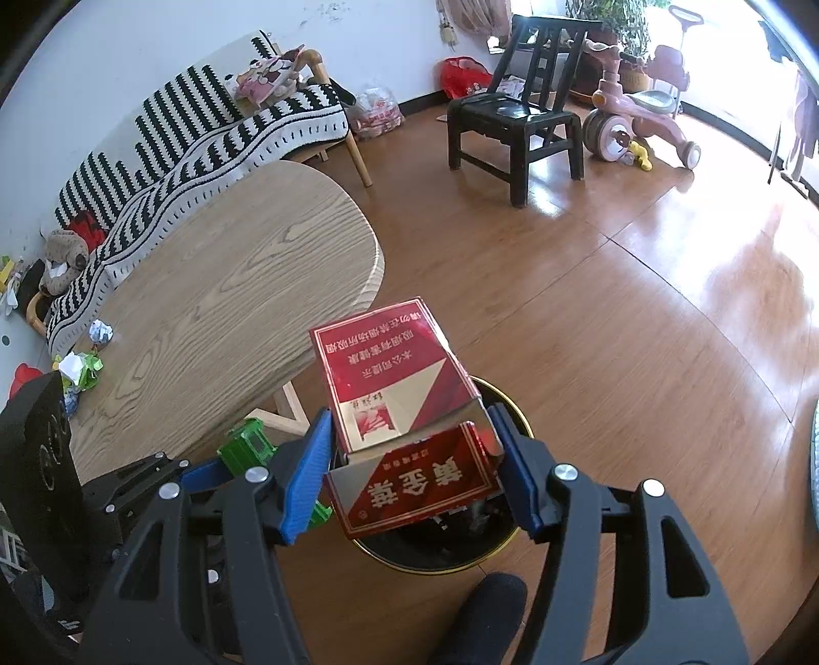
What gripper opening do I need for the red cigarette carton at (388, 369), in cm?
Maybe 5.3 centimetres.

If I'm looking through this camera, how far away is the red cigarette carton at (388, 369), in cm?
About 12.1 centimetres.

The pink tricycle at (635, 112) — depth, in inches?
30.2 inches or so.

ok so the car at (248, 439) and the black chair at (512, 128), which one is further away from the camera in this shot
The black chair is the farther one.

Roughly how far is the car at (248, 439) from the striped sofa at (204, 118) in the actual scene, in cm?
I get 159.3 centimetres.

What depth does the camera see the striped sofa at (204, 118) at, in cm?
The striped sofa at (204, 118) sits about 95.7 centimetres away.

